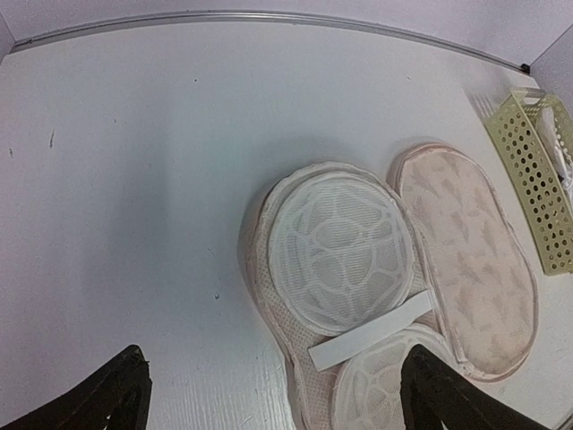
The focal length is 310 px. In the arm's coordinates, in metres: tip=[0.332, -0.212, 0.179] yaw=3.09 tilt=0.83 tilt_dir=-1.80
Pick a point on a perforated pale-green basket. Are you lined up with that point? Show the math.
Perforated pale-green basket: pixel (543, 199)
Spot straight below the gripper: (238, 340)
Offset right in the picture ≈ 0.408 m
Offset up in the picture ≈ 0.146 m
Picture right, in the arm's axes = (cos(yaw), sin(yaw)) = (cos(3.09), sin(3.09)) = (-0.999, 0.052)
Picture up, in the arm's axes = (-sin(yaw), cos(yaw)) = (-0.052, -0.999)
Move = offset right * picture right + offset up * picture up = 0.408 * (-0.999, 0.052) + 0.146 * (-0.052, -0.999) = (-0.415, -0.125) m
New position = tip + move = (0.332, -0.212) + (-0.415, -0.125) = (-0.083, -0.337) m
Length of the move = sqrt((-0.415)^2 + (-0.125)^2) = 0.433 m
Lined up (within 0.02 m)? 0.433 >= 0.02, so no
